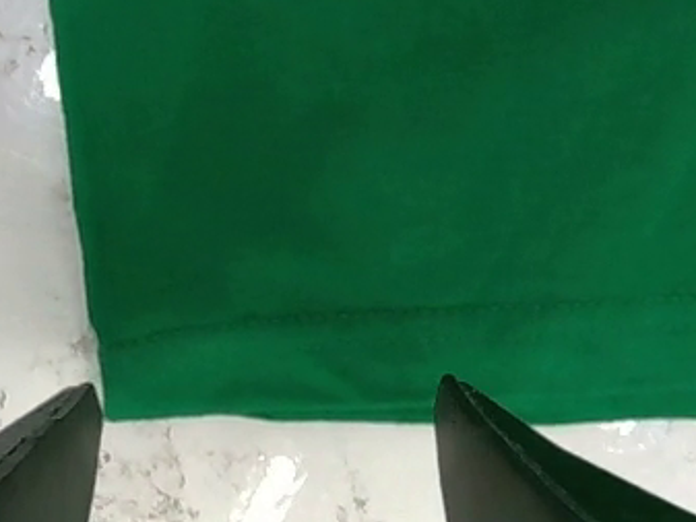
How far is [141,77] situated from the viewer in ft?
0.45

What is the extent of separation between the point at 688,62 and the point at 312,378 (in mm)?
88

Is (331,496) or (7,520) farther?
(331,496)

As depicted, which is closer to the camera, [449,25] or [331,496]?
[449,25]

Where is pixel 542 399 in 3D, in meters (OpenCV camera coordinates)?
(0.040, 0.029, 0.169)

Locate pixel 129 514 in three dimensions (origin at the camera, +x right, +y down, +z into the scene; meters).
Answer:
(-0.050, 0.058, 0.178)

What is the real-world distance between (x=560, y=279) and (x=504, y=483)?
0.196ft

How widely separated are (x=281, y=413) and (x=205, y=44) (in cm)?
7.6

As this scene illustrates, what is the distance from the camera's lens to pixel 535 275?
0.16 metres

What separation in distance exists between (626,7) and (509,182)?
0.03 meters

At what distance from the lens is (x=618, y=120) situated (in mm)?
145

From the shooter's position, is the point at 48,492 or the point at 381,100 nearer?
the point at 48,492

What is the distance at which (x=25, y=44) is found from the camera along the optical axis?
5.23 inches

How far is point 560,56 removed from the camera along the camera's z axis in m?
0.14

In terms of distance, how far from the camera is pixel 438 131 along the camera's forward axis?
0.14 metres

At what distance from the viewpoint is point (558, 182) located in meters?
0.15

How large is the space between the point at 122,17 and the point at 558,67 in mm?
72

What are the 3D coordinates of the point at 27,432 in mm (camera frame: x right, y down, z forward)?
(-47, 25, 113)

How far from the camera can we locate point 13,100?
0.448 feet

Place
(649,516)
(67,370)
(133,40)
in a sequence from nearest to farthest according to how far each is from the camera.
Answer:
(649,516) → (133,40) → (67,370)

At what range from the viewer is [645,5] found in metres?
0.14

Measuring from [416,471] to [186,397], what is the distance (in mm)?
53

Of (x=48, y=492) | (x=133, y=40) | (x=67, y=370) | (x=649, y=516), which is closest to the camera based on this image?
(x=649, y=516)
